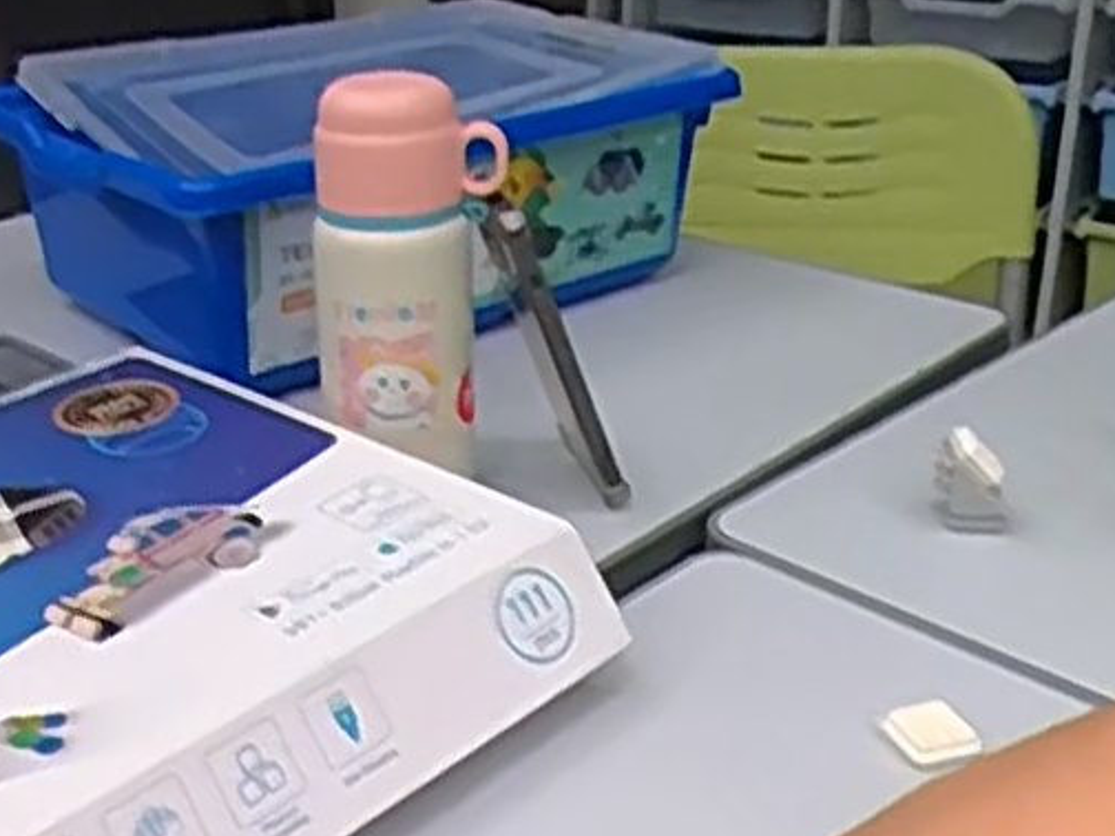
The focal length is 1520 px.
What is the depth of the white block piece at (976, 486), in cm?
69.9
